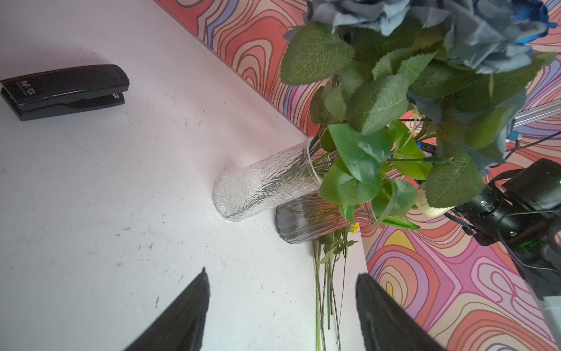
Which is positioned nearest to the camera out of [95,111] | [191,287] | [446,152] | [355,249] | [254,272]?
[191,287]

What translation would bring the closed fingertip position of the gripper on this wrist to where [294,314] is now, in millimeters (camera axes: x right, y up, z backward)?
(27, -229, -317)

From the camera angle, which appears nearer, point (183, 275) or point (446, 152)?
point (446, 152)

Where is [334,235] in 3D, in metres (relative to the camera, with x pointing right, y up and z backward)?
(0.153, -0.170, -0.567)

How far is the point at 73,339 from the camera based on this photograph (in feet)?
0.61

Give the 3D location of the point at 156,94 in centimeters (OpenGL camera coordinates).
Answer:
(-20.7, 12.0, -32.4)

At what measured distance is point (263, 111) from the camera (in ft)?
1.82

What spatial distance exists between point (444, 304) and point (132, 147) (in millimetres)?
975

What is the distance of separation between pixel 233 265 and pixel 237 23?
48.2 cm

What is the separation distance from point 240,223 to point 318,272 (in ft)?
0.90

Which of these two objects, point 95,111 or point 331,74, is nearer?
point 331,74

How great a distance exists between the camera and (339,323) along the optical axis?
0.53 metres

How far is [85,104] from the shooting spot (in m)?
0.24

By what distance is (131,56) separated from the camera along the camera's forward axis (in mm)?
311

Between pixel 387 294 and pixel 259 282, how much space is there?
0.34 meters

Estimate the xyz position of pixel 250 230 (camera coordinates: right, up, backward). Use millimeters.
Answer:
(-62, -108, -389)

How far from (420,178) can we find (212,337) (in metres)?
0.33

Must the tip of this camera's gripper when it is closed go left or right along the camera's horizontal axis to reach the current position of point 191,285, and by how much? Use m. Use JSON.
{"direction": "left", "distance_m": 0.039}

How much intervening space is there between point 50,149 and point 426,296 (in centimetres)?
101.6

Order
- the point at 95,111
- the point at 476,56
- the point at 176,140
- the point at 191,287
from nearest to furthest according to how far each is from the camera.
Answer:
1. the point at 191,287
2. the point at 476,56
3. the point at 95,111
4. the point at 176,140

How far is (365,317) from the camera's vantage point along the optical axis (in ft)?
0.28

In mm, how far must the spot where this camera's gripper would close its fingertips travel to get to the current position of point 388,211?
116

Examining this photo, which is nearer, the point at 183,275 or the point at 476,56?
the point at 476,56

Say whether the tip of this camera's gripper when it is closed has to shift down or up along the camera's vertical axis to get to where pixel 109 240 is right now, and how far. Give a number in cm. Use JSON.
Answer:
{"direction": "down", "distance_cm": 2.3}

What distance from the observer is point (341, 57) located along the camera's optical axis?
11.8 cm

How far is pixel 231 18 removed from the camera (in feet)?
1.45

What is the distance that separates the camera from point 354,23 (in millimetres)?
115
